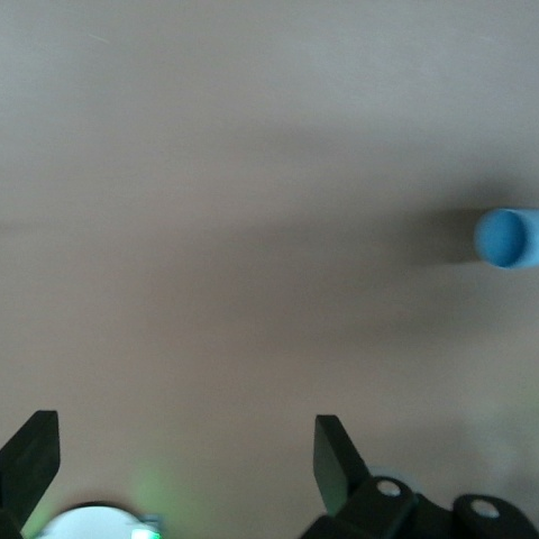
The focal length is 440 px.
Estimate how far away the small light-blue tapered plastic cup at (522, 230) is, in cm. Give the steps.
Real size ≈ 7.2 cm
Opposite edges: (522, 209), (522, 267)
Size in the image = 267 − 209 = 58 px
Depth = focal length × real size / size in the image = 440 × 7.2 / 58 = 54.6 cm
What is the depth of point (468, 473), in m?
0.771
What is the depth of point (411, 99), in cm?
50.3
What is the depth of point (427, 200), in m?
0.556
